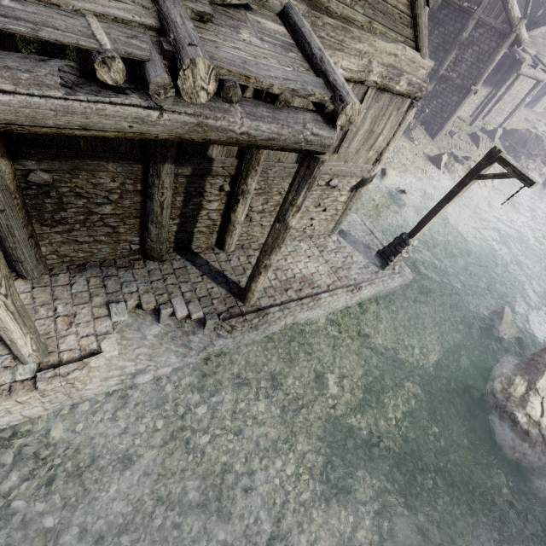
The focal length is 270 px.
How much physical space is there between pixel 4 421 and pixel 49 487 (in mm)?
1541

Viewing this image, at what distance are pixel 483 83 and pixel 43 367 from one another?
35.0 metres

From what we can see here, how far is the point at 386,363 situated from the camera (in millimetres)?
9492

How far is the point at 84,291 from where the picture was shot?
6324 millimetres

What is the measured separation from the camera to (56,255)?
20.4 feet

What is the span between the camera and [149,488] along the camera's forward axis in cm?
570

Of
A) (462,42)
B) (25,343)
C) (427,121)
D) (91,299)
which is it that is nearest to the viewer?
(25,343)

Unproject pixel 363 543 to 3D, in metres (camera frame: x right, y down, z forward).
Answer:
(2.06, 6.19, 6.24)

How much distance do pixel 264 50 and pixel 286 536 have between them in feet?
29.6

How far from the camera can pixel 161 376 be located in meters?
6.96

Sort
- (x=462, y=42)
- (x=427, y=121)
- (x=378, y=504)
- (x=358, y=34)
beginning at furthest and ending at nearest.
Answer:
(x=427, y=121) > (x=462, y=42) > (x=378, y=504) > (x=358, y=34)

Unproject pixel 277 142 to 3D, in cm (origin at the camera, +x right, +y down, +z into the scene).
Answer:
(7, -182, 381)

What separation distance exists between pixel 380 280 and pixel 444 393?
446 cm

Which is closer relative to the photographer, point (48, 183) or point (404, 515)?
point (48, 183)

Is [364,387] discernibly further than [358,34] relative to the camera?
Yes

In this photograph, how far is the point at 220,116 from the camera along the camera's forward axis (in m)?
3.21

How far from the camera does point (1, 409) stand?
4.87 m

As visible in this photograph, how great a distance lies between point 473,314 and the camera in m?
12.6

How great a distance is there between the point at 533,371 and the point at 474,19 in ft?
65.0

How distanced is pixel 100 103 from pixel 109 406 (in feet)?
20.6

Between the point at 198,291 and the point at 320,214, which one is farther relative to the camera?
the point at 320,214

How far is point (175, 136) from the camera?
3.11m

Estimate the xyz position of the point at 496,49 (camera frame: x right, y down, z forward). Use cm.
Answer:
(1347, -1347, 1648)
